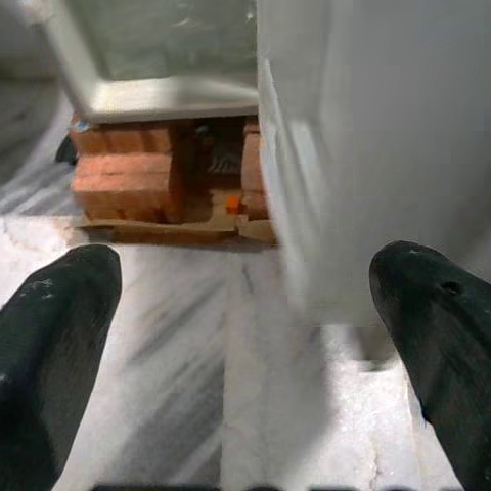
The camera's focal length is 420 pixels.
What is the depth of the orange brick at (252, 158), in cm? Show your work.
True span ≈ 10.3 cm
Edge pixels: (252, 134), (252, 191)
Apparent span = 191 − 134 = 57 px
Distance = focal length × true span ÷ apparent span = 420 × 10.3 ÷ 57 = 75.9 cm
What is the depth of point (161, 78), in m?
0.777
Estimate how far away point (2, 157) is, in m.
1.039
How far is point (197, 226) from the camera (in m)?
0.854
